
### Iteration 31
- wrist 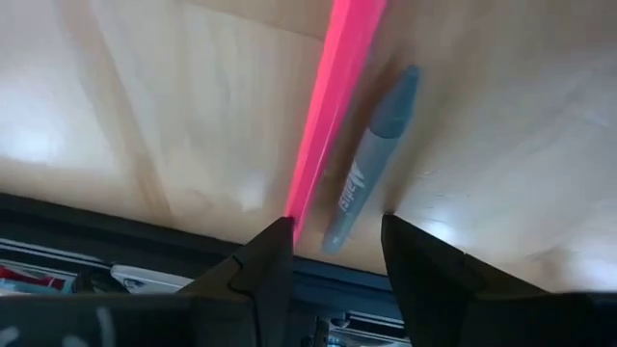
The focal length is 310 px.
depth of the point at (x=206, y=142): 83 millimetres

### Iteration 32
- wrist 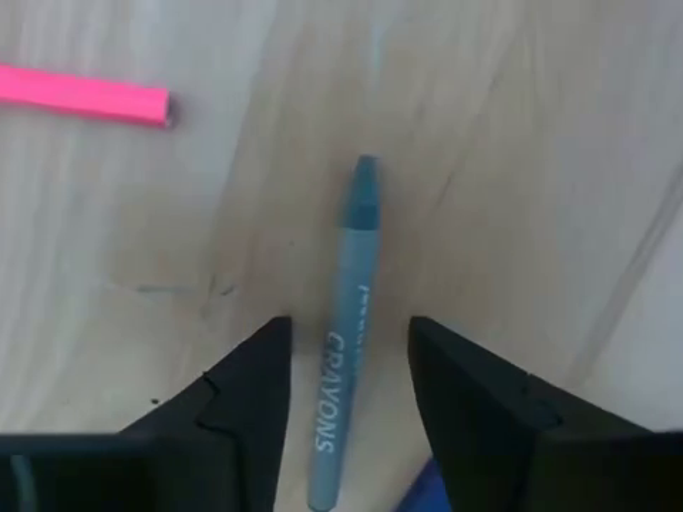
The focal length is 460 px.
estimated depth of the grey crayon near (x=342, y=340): 98 millimetres

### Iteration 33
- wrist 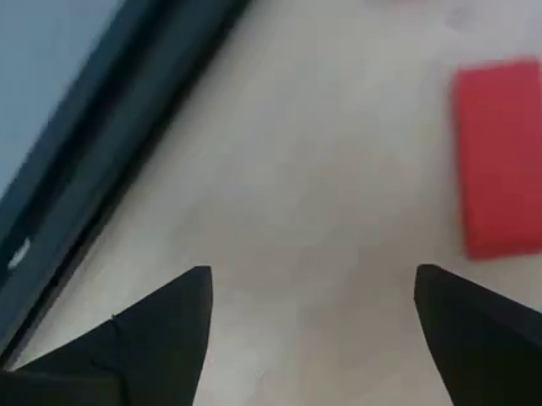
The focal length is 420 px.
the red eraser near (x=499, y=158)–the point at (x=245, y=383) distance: 91 millimetres
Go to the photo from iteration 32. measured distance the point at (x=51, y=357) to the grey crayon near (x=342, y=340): 65 millimetres
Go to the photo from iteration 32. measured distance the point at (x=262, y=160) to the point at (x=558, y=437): 66 millimetres
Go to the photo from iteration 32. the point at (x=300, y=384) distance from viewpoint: 105 millimetres
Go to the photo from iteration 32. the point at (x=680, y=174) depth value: 97 millimetres
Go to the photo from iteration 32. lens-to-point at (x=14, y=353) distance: 96 millimetres
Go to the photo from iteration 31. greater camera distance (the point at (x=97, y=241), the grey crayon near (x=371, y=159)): the point at (x=97, y=241)
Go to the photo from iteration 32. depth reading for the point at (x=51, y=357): 98 millimetres
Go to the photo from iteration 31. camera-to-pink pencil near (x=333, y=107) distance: 69 millimetres
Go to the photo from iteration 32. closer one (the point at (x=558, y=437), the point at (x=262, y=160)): the point at (x=558, y=437)
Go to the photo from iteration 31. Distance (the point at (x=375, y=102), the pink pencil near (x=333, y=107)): 9 millimetres
